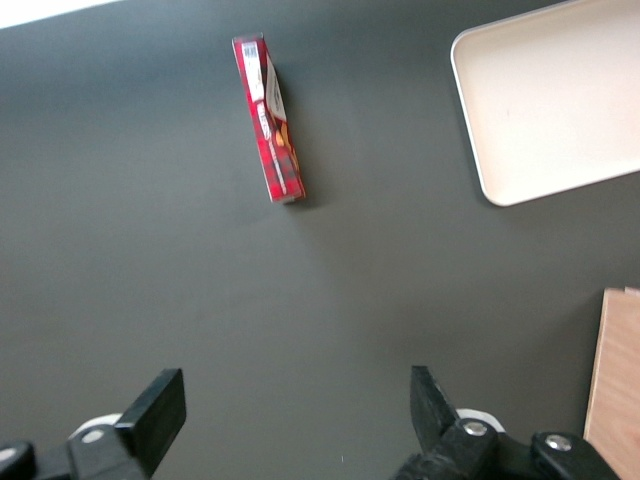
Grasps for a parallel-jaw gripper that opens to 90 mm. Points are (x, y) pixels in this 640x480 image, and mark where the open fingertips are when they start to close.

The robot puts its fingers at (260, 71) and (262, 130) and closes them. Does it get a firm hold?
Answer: No

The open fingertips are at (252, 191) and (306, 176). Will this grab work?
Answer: No

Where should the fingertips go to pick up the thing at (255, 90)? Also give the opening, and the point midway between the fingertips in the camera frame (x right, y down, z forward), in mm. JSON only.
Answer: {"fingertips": [[248, 128], [286, 118]], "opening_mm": 52, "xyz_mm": [-72, -160, 507]}

